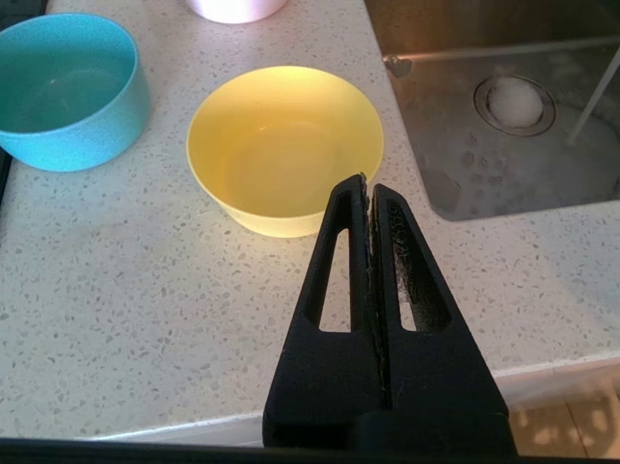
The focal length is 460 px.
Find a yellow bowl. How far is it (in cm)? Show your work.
Location: (286, 147)
Edges: (219, 205), (348, 81)
Span in pixels = √((348 - 219)² + (205 - 81)²) = 179 px
Actual span ≈ 12.0 cm
Depth = focal length · actual span / span in pixels = 460 · 12.0 / 179 = 30.8 cm
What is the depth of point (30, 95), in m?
0.352
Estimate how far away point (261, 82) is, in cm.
32.3
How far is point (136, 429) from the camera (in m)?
0.243
